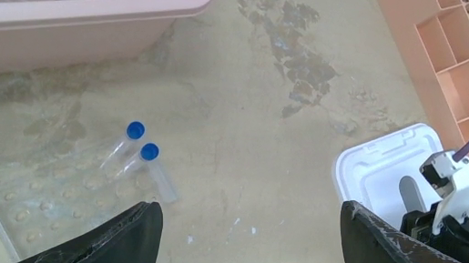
- the white lid lateral displacement from the gripper axis: 0.14 meters to the right
- the white lid forward separation from the gripper tips along the approach axis: 0.25 meters
